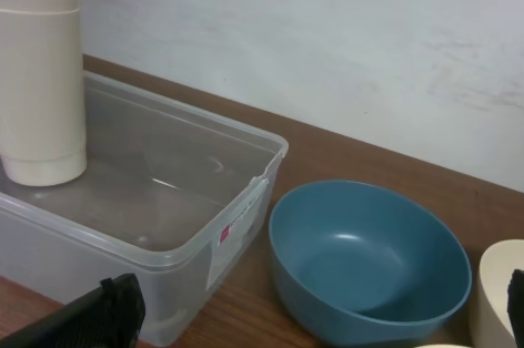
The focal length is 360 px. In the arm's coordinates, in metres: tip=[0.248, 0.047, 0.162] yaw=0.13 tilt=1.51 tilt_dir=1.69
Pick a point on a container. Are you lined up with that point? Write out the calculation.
Container: at (155, 217)
Where the gripper would land if lowered straight down: below the image
Gap right in the image ≈ -0.128 m
Gap up in the image ≈ 0.220 m
Image right, in the arm's axes = (cos(yaw), sin(yaw)) = (cos(0.13), sin(0.13)) = (0.992, 0.130)
Image up, in the arm's axes = (-sin(yaw), cos(yaw)) = (-0.130, 0.992)
Move = gap right × image right + gap up × image up = -0.128 × (0.992, 0.130) + 0.220 × (-0.130, 0.992) = (-0.156, 0.202) m
Goal = tip + move = (0.248, 0.047) + (-0.156, 0.202) = (0.092, 0.249) m
Length of the move = √((-0.156)² + 0.202²) = 0.255 m
Lined up (within 0.02 m)? 0.255 ≥ 0.02, so no
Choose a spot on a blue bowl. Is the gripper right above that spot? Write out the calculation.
Blue bowl: at (372, 275)
Where the gripper would land if lowered straight down: below the image
Gap right in the image ≈ 0.090 m
Gap up in the image ≈ 0.190 m
Image right, in the arm's axes = (cos(yaw), sin(yaw)) = (cos(0.13), sin(0.13)) = (0.992, 0.130)
Image up, in the arm's axes = (-sin(yaw), cos(yaw)) = (-0.130, 0.992)
Move = gap right × image right + gap up × image up = 0.090 × (0.992, 0.130) + 0.190 × (-0.130, 0.992) = (0.065, 0.200) m
Goal = tip + move = (0.248, 0.047) + (0.065, 0.200) = (0.313, 0.247) m
Length of the move = √(0.065² + 0.200²) = 0.210 m
Lined up (within 0.02 m)? 0.210 ≥ 0.02, so no
